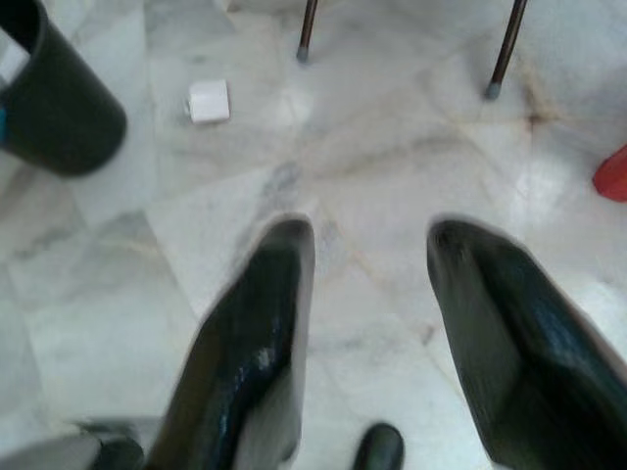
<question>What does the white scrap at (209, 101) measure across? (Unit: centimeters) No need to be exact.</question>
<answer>9</answer>
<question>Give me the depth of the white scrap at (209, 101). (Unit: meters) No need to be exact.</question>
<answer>0.83</answer>
